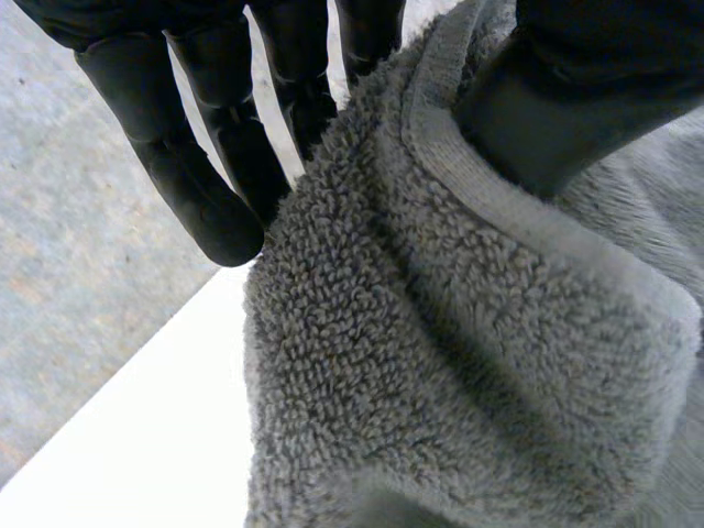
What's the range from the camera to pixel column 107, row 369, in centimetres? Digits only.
58.1
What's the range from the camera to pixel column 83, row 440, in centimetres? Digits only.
50.6
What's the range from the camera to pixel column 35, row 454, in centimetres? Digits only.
55.3
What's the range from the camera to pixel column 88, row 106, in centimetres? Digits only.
51.6
